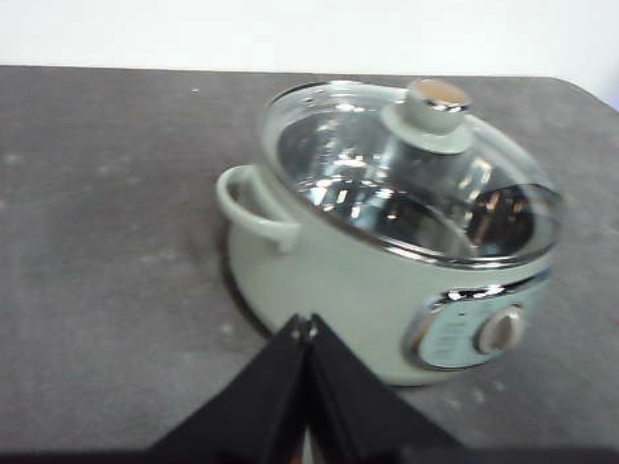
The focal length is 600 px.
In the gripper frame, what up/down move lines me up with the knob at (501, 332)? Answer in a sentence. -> The gripper's vertical error to the knob at (501, 332), expressed in its own frame, is 5.4 in down.
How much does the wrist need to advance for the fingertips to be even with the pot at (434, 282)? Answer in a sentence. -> Projected onto the approach axis, the distance from the fingertips to the pot at (434, 282) comes to 8.3 in.
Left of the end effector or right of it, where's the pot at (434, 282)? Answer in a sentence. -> To center on the pot at (434, 282), the arm must translate right.
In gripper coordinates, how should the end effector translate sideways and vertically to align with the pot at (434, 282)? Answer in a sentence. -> The sideways and vertical offset from the gripper's axis to the pot at (434, 282) is 3.1 in right and 3.7 in down.
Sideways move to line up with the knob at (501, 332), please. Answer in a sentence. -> Measured sideways from the fingers, the position of the knob at (501, 332) is 5.1 in right.
